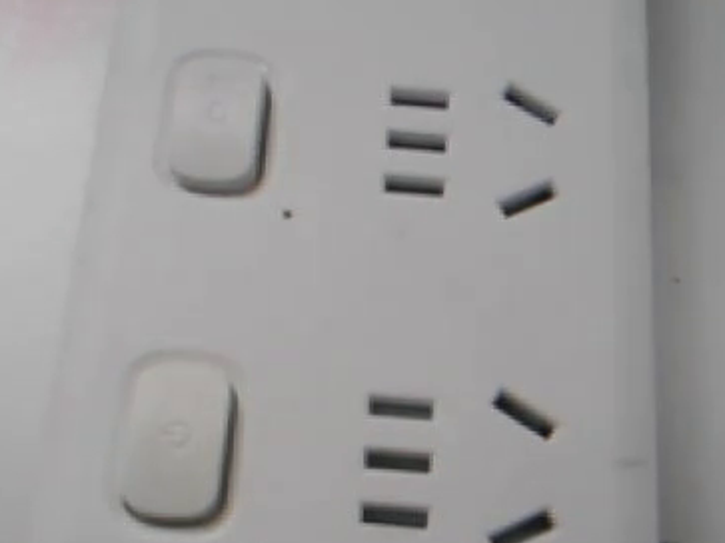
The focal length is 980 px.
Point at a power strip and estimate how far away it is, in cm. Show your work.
Location: (346, 504)
Opposite edges: (60, 370), (650, 370)
Span in the image = 650 - 60 = 590 px
True span ≈ 6.3 cm
Distance from the camera = focal length · true span / span in the image = 980 · 6.3 / 590 = 10.5 cm
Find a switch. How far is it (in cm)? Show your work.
Location: (218, 106)
Opposite edges: (169, 118), (266, 129)
Span in the image = √((266 - 169)² + (129 - 118)²) = 98 px
True span ≈ 1.1 cm
Distance from the camera = focal length · true span / span in the image = 980 · 1.1 / 98 = 11.0 cm
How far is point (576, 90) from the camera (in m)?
0.114
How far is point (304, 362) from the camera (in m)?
0.104
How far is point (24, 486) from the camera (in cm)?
13.6
